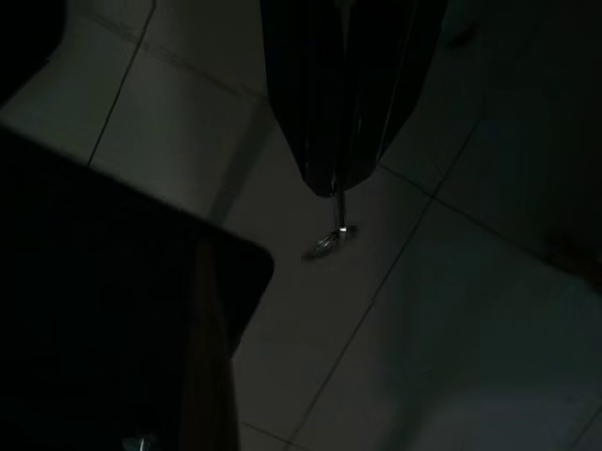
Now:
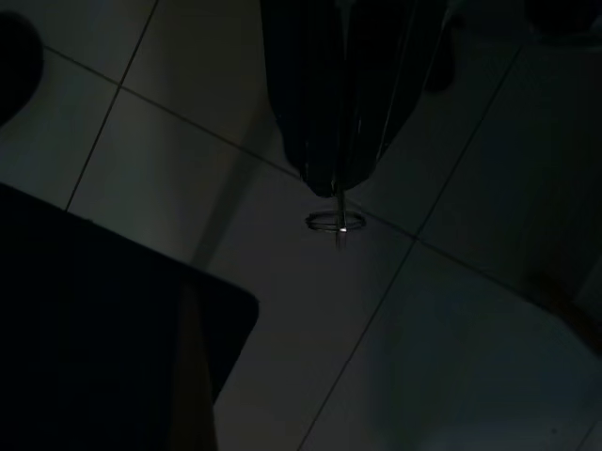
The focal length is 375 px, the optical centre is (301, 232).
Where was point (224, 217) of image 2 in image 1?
[241, 173]
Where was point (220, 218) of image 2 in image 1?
[237, 174]
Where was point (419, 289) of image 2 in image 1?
[436, 250]
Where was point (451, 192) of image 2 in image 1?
[471, 149]
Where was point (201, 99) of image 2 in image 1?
[219, 53]
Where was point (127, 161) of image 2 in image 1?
[146, 116]
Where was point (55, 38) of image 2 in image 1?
out of view
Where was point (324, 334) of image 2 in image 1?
[339, 294]
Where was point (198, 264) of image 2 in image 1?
[216, 220]
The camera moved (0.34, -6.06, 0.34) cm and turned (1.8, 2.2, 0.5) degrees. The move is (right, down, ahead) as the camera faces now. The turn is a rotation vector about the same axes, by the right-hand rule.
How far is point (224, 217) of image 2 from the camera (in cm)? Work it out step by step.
Match in image 1: (241, 173)
Lens distortion: small
With the camera's turn undone = (241, 173) rotated by (-1.8, -2.2, -0.5) degrees = (226, 185)
Shift in y = 185 - 217 = -32 px
Pixels from centre = 185 - 232 = -47 px
Depth = (focal length * move down - pixels from centre * move ahead) / shift = (375 * (-6.06) - (-47) * 0.34) / (-32) = (-2272.5 - (-15.98)) / (-32) = -2256.52 / (-32) = 70.5 cm
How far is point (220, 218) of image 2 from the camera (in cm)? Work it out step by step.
Match in image 1: (237, 174)
Lens distortion: small
With the camera's turn undone = (237, 174) rotated by (-1.8, -2.2, -0.5) degrees = (222, 186)
Shift in y = 186 - 218 = -32 px
Pixels from centre = 186 - 232 = -46 px
Depth = (focal length * move down - pixels from centre * move ahead) / shift = (375 * (-6.06) - (-46) * 0.34) / (-32) = (-2272.5 - (-15.64)) / (-32) = -2256.86 / (-32) = 70.5 cm
